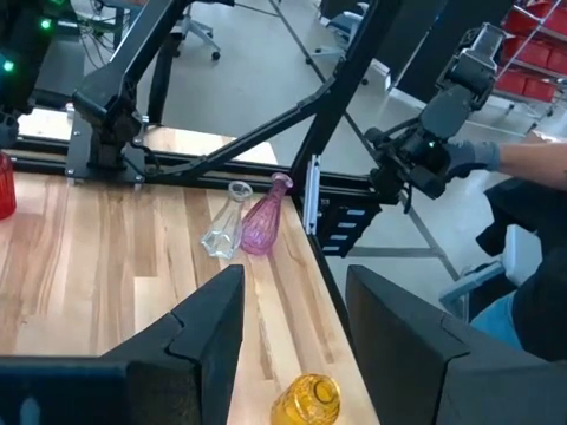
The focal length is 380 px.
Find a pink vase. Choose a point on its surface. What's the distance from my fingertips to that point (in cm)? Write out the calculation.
Where the fingertips would meet: at (301, 282), depth ≈ 11.0 cm
Pink vase: at (261, 217), depth ≈ 63.4 cm
Forward = object depth − fingertip depth = 63.4 − 11.0 = 52.4 cm
Right of the fingertips ≈ -1.7 cm
Down from the fingertips ≈ -1.6 cm
Distance = √(forward² + right² + down²) = √(52.4² + (-1.7)² + (-1.6)²) = 52.5 cm
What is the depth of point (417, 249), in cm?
234.2
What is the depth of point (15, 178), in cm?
60.5
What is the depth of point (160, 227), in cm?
63.6
